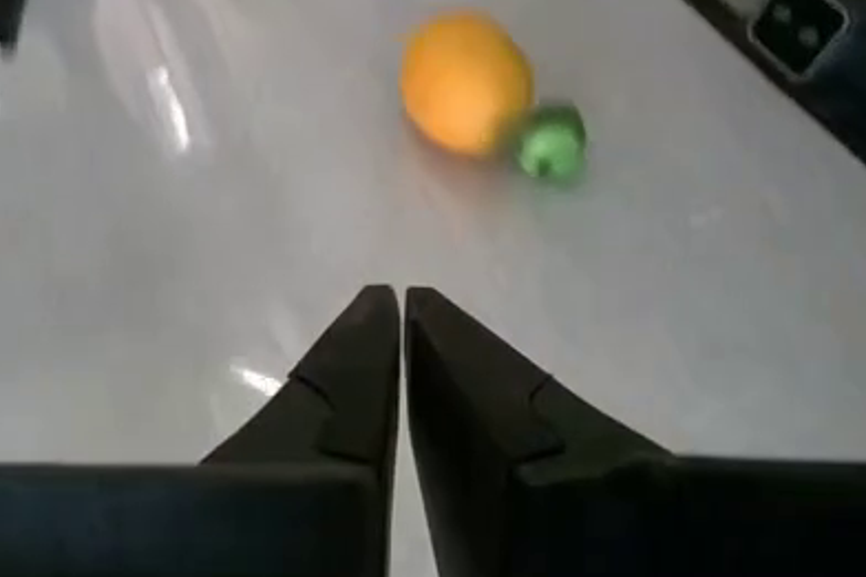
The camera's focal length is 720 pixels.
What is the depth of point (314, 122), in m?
0.357
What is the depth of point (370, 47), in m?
0.390
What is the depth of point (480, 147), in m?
0.321
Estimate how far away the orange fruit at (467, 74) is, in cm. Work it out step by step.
True span ≈ 5.7 cm
Endpoints: (422, 133), (502, 30)
Span in the image = √((502 - 422)² + (133 - 30)²) = 130 px
Depth = focal length × true span / span in the image = 720 × 5.7 / 130 = 31.6 cm
